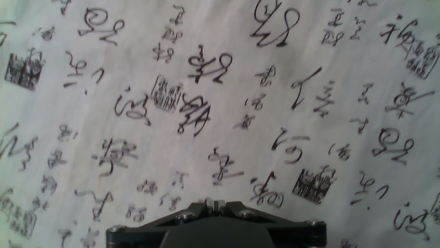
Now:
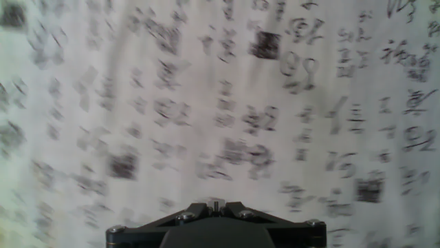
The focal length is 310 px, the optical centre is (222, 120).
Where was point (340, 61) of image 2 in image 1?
[330, 24]
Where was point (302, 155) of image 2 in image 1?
[246, 122]
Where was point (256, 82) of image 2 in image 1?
[218, 17]
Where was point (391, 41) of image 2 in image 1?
[399, 16]
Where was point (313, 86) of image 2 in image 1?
[285, 44]
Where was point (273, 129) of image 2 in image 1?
[220, 81]
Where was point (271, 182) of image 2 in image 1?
[203, 143]
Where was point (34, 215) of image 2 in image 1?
out of view
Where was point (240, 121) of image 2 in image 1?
[186, 61]
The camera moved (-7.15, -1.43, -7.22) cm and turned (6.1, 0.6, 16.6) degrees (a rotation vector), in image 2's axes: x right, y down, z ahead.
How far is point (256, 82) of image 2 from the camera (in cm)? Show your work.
In image 1: (218, 17)
Lens distortion: small
With the camera's turn undone = (218, 17) rotated by (-6.1, -0.6, -16.6) degrees = (191, 58)
Disparity in x = 191 - 256 = -65 px
Pixels from centre = 191 - 222 = -31 px
Depth = (focal length · move right - pixels from centre · move ahead) / disparity = (310 · (-7.15) - (-31) · (-7.22)) / (-65) = (-2216.5 - 223.82) / (-65) = -2440.32 / (-65) = 37.5 cm
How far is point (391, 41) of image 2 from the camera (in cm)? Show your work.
In image 1: (399, 16)
Lens distortion: small
With the camera's turn undone = (399, 16) rotated by (-6.1, -0.6, -16.6) degrees = (358, 8)
Disparity in x = 358 - 391 = -33 px
Pixels from centre = 358 - 222 = 136 px
Depth = (focal length · move right - pixels from centre · move ahead) / disparity = (310 · (-7.15) - 136 · (-7.22)) / (-33) = (-2216.5 - (-981.92)) / (-33) = -1234.58 / (-33) = 37.4 cm
